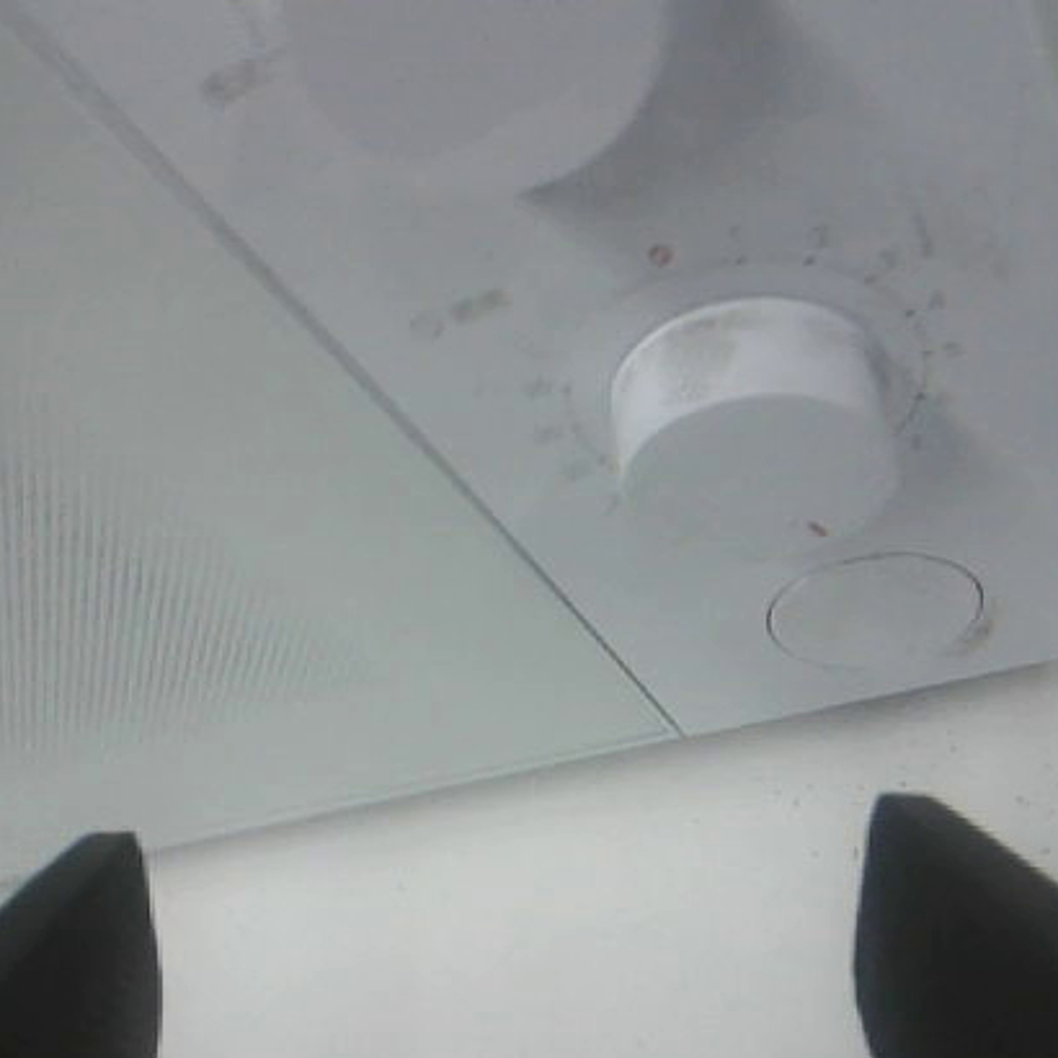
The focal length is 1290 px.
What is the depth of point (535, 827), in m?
0.290
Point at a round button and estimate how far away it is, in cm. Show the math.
Position in the image: (876, 612)
Edges: (770, 630), (984, 595)
Size in the image = √((984 − 770)² + (630 − 595)²) = 217 px
Real size ≈ 3.5 cm
Depth = focal length × real size ÷ size in the image = 1290 × 3.5 ÷ 217 = 20.8 cm
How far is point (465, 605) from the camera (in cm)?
22.1
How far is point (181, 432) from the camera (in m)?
0.188
